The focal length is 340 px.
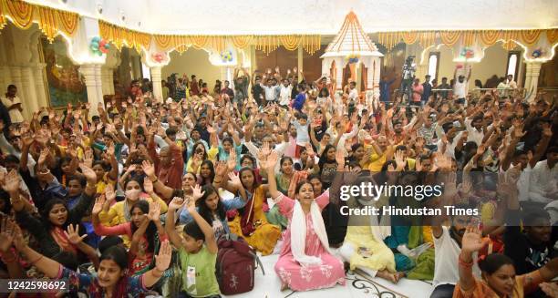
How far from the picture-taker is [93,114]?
27.5ft

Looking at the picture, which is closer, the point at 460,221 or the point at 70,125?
the point at 460,221

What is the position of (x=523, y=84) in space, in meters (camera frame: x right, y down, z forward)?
(10.25, -2.71, 14.34)

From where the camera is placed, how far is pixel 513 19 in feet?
40.0

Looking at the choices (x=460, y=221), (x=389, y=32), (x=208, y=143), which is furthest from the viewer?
(x=389, y=32)

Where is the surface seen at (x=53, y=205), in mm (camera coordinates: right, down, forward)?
(-1628, 408, 2473)

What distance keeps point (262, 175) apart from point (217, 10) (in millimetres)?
10248

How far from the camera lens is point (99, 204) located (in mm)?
2482

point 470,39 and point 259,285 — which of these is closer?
point 259,285

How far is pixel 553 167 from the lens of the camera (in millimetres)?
3525

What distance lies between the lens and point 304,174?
351cm

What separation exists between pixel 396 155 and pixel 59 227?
2.99 metres

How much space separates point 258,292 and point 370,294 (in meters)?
0.91

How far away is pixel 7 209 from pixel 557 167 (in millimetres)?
5123

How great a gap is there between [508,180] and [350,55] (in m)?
7.34

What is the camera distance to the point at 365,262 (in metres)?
2.99

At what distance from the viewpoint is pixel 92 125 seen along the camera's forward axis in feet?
18.3

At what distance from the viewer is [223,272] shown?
2738 millimetres

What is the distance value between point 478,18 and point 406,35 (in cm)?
268

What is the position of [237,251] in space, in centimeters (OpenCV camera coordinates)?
(-34, 84, 281)

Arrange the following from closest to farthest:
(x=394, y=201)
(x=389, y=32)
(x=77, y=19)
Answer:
1. (x=394, y=201)
2. (x=77, y=19)
3. (x=389, y=32)

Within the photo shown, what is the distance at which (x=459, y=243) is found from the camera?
2.46 meters

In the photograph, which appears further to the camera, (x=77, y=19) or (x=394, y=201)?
(x=77, y=19)
